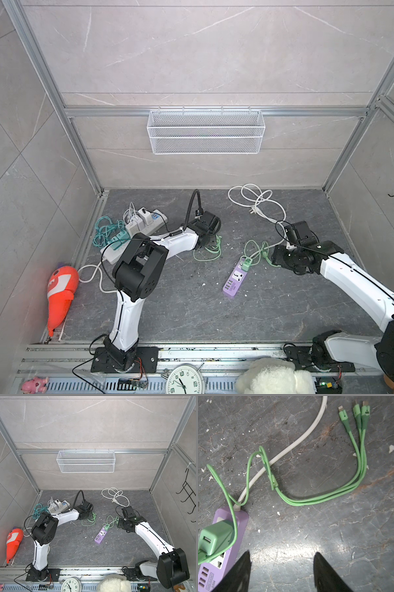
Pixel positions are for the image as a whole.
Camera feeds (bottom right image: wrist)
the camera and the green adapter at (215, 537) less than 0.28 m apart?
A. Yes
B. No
A
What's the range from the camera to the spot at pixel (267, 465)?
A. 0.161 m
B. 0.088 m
A
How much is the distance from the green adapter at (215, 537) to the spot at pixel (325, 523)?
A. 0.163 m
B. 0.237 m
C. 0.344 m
A
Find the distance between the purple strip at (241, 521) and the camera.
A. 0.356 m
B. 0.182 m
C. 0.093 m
B
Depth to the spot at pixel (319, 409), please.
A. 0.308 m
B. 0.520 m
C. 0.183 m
C
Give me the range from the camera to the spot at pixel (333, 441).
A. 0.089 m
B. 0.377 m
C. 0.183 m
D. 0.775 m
C
